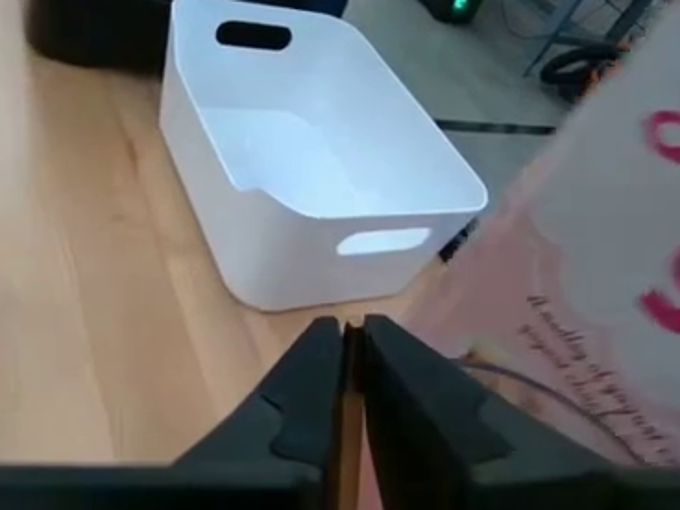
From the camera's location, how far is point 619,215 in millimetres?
161

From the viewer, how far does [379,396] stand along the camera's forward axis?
0.304 ft

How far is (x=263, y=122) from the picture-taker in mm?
443

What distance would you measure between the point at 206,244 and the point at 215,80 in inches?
5.26

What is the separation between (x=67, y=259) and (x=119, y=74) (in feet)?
0.59

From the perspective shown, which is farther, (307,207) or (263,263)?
(307,207)

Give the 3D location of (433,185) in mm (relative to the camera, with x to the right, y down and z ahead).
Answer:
(57, -43, 379)

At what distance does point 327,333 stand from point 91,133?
0.33m

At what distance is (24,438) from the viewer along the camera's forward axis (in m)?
0.23

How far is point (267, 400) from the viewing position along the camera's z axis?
7.2 cm

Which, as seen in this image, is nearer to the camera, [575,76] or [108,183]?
[108,183]

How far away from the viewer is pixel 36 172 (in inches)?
12.96

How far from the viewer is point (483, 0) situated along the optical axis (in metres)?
3.24

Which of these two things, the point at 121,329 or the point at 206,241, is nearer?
the point at 121,329

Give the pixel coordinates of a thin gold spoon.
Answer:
(350, 449)

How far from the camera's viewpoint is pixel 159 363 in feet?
0.93

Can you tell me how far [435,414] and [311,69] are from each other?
1.315 feet

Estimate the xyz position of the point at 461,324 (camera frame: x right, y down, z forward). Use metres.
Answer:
(0.040, 0.023, 0.209)
